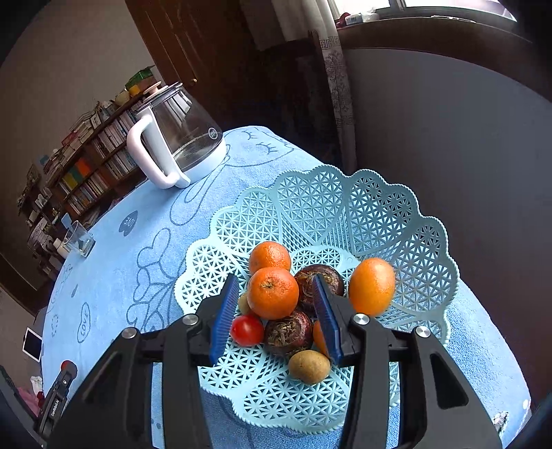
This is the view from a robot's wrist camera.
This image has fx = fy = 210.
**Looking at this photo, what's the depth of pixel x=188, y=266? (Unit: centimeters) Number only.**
17.8

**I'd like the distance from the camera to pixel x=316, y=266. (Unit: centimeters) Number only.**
16.7

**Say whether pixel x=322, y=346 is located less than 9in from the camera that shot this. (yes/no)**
yes

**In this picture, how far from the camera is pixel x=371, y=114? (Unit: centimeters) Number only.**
76.6

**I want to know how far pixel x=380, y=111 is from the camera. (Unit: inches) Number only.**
27.4

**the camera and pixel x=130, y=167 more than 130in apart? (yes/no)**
no

